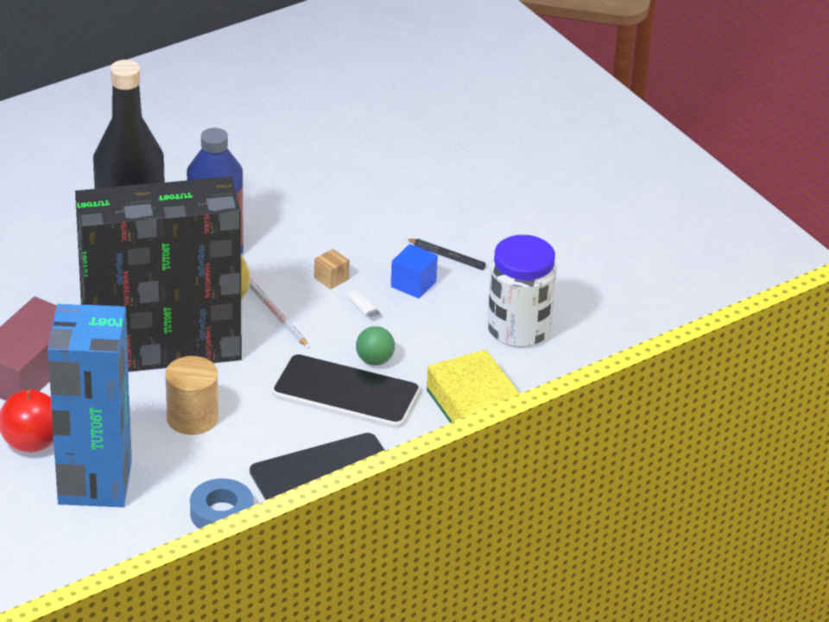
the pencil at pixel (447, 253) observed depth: 3.14 m
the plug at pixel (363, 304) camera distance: 3.06 m
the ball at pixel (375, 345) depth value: 2.96 m
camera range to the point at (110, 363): 2.68 m
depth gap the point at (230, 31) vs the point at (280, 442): 0.60 m
